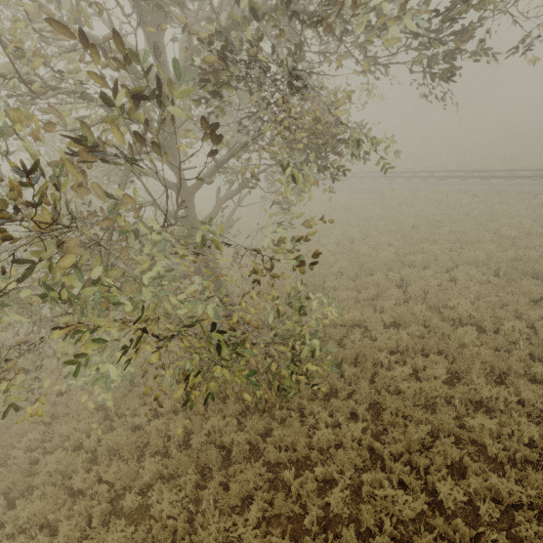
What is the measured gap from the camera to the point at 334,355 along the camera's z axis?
373 inches

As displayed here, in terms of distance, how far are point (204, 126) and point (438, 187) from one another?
20.5 m

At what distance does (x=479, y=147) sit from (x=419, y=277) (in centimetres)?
2440

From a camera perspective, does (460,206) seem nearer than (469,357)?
No

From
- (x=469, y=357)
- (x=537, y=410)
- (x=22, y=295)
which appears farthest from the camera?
(x=469, y=357)

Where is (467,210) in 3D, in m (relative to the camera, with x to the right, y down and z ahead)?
(10.69, -3.32, 17.18)

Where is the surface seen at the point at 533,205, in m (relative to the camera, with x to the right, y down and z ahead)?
(14.10, -3.53, 16.93)

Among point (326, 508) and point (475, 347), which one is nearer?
point (326, 508)

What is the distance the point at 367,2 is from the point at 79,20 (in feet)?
16.3

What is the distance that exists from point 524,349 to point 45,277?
35.8ft

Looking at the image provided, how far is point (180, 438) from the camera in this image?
7.85m

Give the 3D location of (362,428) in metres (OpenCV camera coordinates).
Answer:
(2.21, 3.80, 7.51)

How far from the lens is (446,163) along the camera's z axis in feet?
88.3

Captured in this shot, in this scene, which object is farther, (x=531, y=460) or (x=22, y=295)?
(x=531, y=460)

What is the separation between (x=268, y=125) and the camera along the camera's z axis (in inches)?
167

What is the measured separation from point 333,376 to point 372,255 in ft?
24.8

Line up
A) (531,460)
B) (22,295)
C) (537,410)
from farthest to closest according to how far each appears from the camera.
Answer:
(537,410) > (531,460) > (22,295)

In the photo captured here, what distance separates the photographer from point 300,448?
7.04 meters
